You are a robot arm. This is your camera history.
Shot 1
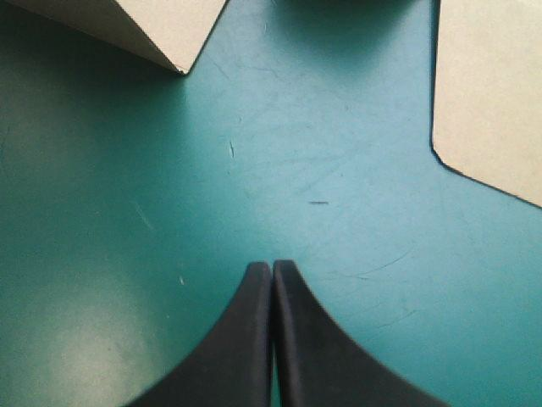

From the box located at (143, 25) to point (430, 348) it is 182 millimetres.
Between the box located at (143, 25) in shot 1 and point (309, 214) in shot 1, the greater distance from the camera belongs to point (309, 214) in shot 1.
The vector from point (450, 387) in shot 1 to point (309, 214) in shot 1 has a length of 96 millimetres.
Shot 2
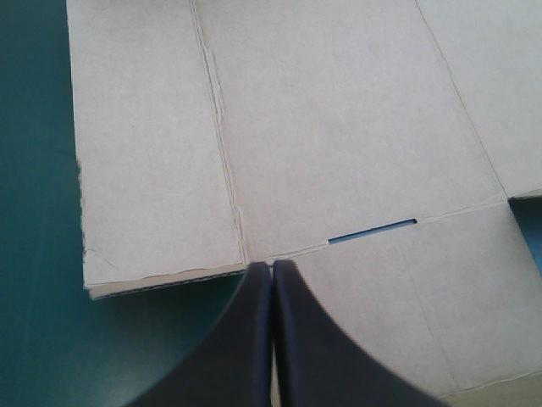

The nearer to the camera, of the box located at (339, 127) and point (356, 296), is point (356, 296).
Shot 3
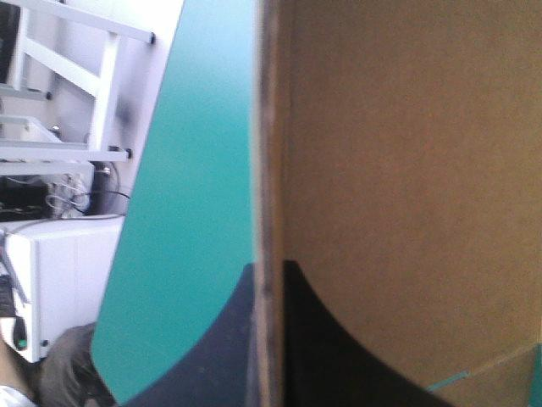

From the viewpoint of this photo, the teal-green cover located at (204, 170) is 505 millimetres away.
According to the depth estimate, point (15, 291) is 1386 millimetres from the camera.
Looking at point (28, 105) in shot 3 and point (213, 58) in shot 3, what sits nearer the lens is point (213, 58) in shot 3.
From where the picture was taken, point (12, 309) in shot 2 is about 277 millimetres away.
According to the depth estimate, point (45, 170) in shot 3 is 1580 millimetres from the camera.
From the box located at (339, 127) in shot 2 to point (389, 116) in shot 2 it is 37 millimetres.
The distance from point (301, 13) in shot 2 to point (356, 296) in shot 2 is 224 millimetres.
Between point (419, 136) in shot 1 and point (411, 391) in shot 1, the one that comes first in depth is point (411, 391) in shot 1.
